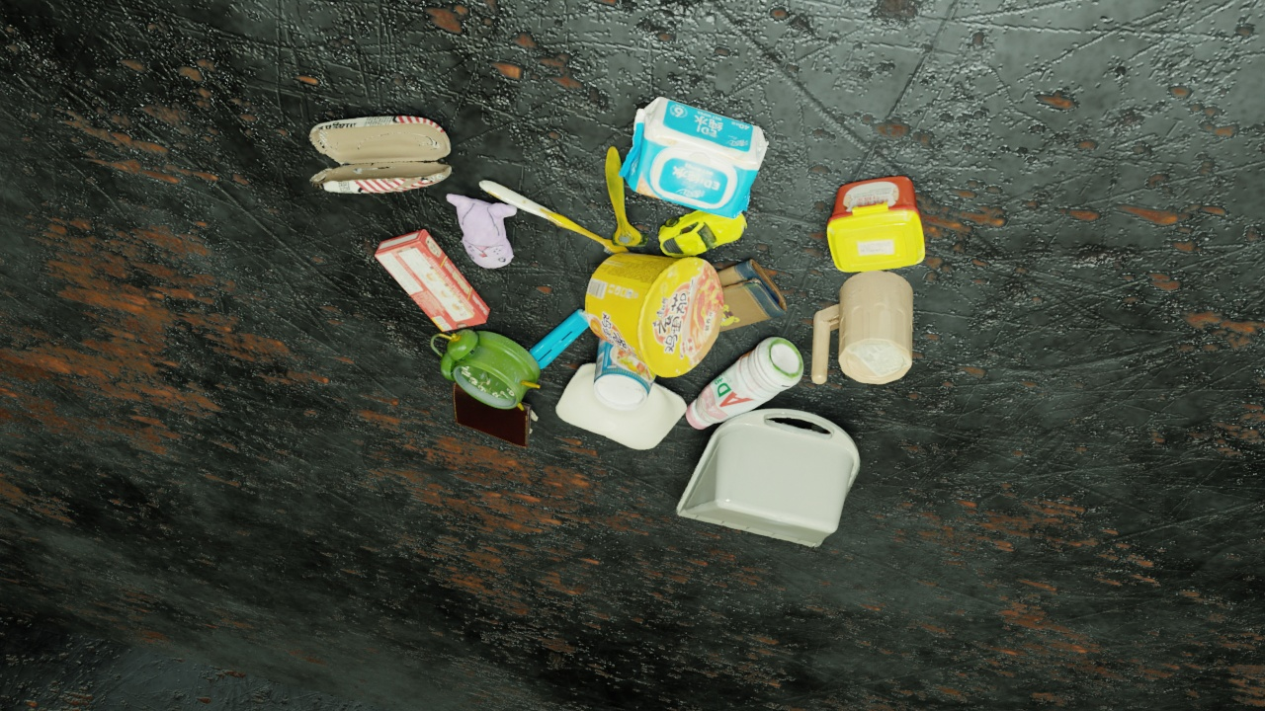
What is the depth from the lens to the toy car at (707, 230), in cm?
101.8
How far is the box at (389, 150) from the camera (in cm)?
99.6
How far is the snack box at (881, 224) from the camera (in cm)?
92.8
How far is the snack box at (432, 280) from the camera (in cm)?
117.4
